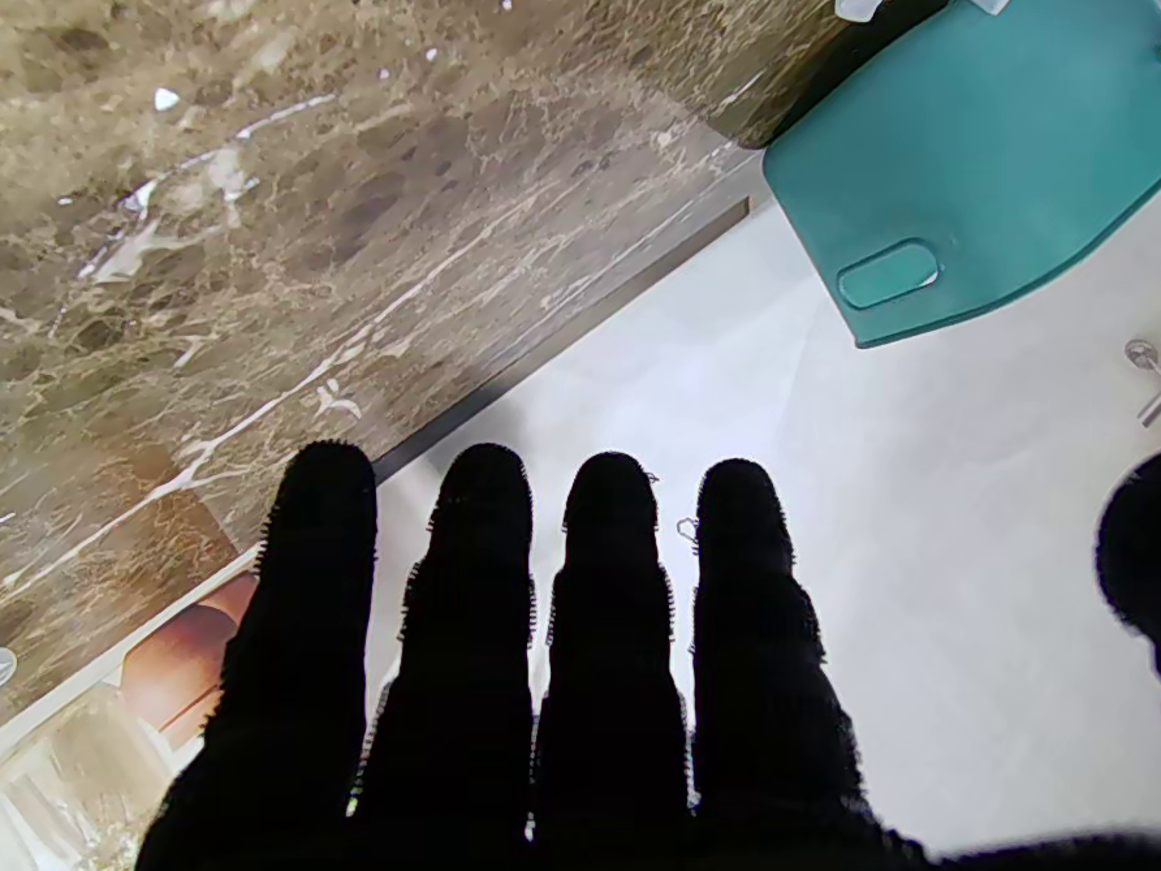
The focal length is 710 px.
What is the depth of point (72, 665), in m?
0.387
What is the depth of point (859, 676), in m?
0.562
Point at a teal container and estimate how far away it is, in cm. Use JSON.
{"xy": [983, 152], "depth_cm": 38.5}
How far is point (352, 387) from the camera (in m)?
0.325
